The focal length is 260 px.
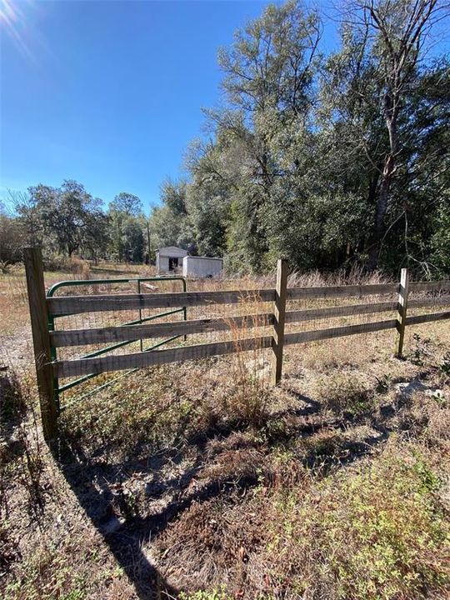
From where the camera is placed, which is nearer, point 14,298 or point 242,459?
point 242,459

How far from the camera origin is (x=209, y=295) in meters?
2.78

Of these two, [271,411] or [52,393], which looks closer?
[52,393]

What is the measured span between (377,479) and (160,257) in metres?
29.6

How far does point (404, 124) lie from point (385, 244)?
4.44m

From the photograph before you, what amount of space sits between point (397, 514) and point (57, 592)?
1699 mm

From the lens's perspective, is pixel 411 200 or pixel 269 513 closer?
pixel 269 513

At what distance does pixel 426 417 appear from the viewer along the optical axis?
98.9 inches

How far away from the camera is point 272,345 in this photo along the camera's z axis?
3.04m

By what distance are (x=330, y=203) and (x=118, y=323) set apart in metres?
8.68

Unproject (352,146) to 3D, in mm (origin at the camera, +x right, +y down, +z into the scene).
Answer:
(4867, -5849, 9938)

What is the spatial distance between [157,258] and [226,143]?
54.1ft

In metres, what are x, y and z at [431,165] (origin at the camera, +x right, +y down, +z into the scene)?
(7.68, -5.01, 9.73)

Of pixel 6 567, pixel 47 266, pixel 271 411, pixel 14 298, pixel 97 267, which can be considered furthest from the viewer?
pixel 97 267

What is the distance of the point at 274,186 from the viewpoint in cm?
1164

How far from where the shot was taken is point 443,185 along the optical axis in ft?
31.1

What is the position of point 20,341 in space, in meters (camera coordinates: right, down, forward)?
(-4.05, 0.82, 5.17)

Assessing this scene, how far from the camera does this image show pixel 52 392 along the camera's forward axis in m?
2.16

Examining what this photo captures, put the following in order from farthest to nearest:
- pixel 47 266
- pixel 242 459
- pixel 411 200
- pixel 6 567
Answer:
pixel 47 266, pixel 411 200, pixel 242 459, pixel 6 567

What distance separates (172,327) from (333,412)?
6.14 ft

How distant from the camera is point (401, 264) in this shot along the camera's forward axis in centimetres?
1020

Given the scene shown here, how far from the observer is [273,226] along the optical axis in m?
11.5

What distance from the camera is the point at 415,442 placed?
218cm
